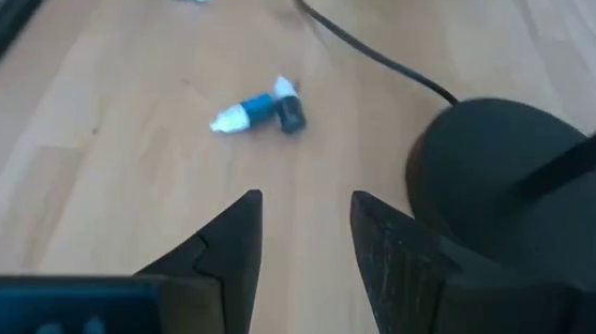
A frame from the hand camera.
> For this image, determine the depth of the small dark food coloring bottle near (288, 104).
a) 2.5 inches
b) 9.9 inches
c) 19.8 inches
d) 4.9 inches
b
